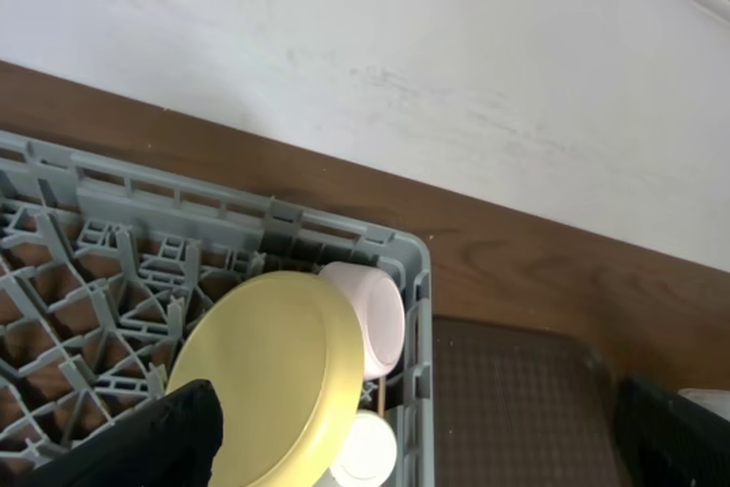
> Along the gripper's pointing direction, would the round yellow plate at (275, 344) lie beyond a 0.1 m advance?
Yep
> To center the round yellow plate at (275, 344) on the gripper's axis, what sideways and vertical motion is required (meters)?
Go 0.099 m left and 0.134 m down.
